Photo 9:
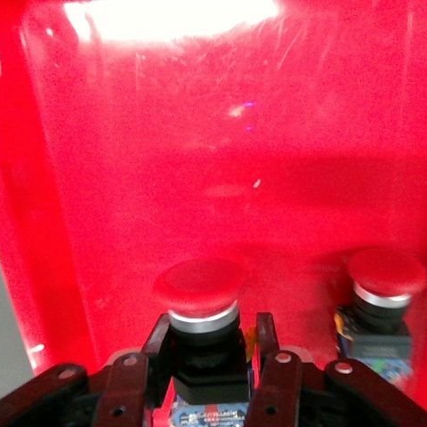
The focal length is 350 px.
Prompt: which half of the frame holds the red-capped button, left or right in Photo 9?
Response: right

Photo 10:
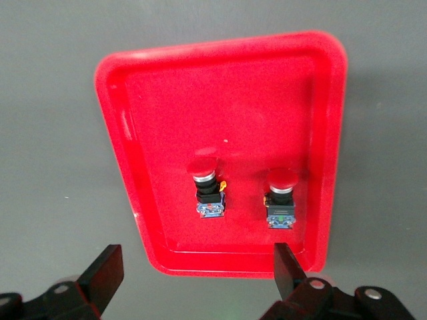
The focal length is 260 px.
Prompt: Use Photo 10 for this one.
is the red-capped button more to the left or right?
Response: right

